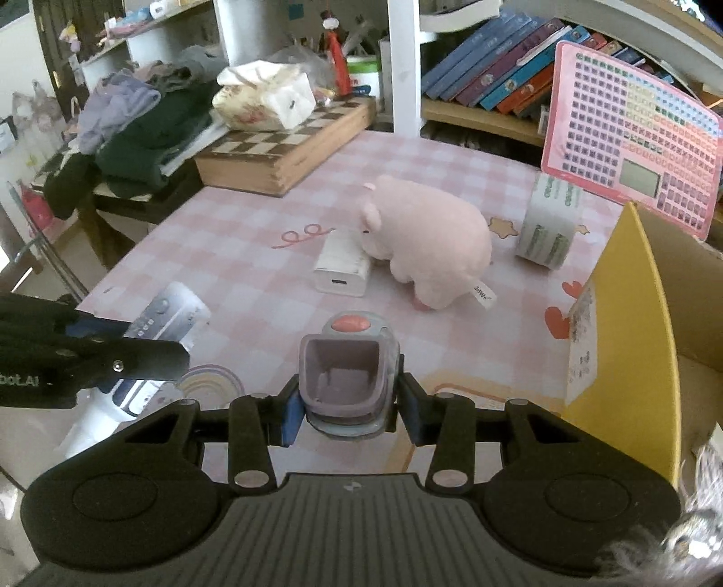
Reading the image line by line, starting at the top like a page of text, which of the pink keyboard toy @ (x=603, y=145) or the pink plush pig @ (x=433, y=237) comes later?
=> The pink plush pig
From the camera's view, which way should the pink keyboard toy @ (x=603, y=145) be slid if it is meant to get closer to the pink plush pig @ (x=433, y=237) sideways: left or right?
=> Left
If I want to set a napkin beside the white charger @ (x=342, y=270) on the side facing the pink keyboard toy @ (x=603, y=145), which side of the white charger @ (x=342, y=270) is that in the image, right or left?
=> Right
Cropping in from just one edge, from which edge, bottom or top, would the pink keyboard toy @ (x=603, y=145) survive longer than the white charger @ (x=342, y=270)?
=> Bottom
